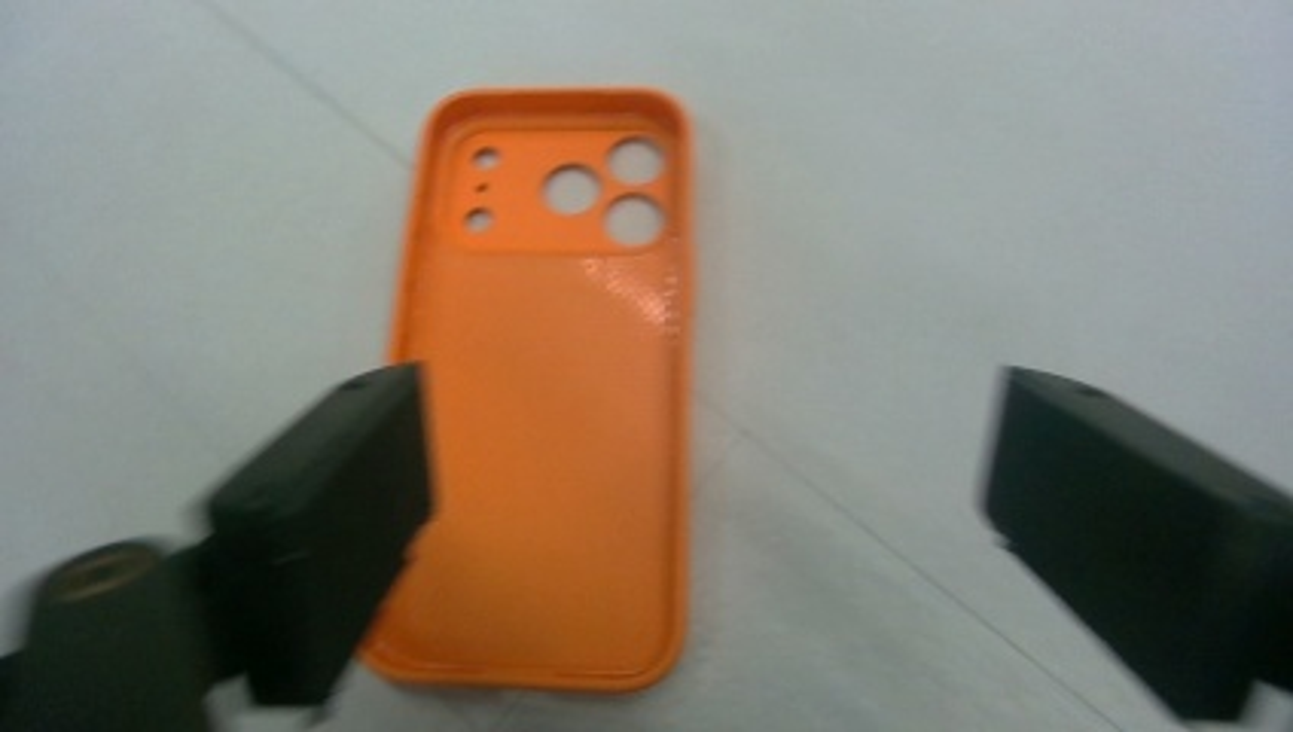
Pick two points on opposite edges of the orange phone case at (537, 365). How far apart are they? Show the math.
True size ≈ 15.9 cm
Opposite edges: (522, 683), (550, 92)
Size in the image = √((550 - 522)² + (683 - 92)²) = 592 px
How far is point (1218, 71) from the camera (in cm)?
19.5
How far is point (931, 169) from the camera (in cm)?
18.8
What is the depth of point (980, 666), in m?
0.147
